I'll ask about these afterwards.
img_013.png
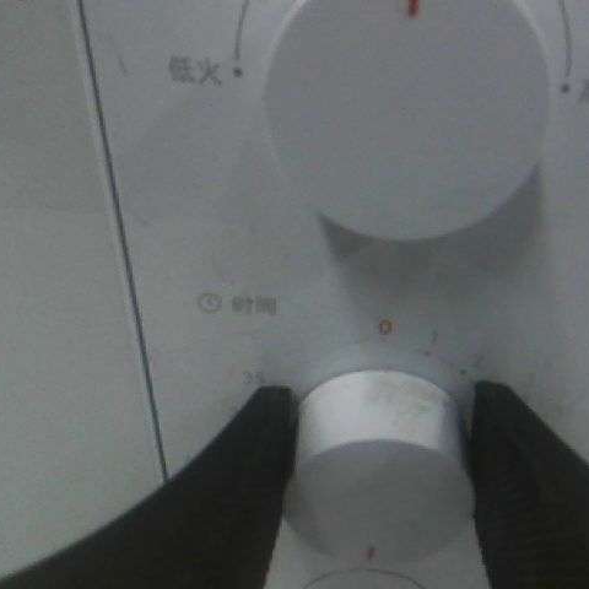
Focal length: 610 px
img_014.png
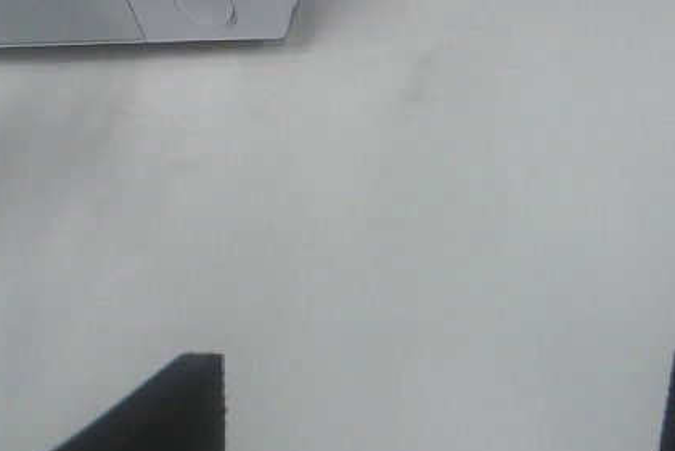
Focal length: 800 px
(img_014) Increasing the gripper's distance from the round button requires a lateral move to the right.
